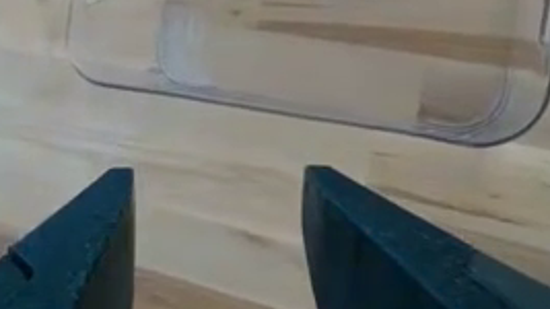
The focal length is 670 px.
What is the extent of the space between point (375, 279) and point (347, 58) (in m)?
0.37

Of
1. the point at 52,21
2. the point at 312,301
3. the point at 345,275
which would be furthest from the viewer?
the point at 52,21

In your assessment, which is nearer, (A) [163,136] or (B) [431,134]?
(B) [431,134]

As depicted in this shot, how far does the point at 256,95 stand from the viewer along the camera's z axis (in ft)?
1.50

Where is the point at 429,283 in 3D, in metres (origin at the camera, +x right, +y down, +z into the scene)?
(0.015, 0.013, 0.072)

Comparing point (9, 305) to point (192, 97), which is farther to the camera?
point (192, 97)

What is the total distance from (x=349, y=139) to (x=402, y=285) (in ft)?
1.22

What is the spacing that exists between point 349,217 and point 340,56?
36.5cm

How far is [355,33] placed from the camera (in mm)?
443

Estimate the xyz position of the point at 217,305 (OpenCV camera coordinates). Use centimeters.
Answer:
(-4.0, 10.1, 46.3)

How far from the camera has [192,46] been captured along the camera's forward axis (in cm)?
46.9

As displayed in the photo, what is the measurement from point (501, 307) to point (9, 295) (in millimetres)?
46

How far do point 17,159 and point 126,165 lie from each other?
0.312ft

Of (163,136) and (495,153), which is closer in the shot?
(495,153)

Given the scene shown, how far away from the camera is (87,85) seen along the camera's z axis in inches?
19.18

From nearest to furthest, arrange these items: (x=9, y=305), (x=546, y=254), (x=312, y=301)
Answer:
(x=9, y=305)
(x=546, y=254)
(x=312, y=301)

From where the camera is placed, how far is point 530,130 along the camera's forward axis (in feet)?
1.38

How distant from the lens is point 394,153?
438mm

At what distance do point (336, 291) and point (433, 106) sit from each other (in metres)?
0.35

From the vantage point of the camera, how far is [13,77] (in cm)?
50.2

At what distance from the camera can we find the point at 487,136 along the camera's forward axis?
1.394ft

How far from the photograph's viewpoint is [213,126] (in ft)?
1.52

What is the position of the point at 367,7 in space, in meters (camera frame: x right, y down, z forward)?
(0.059, -0.096, 0.441)
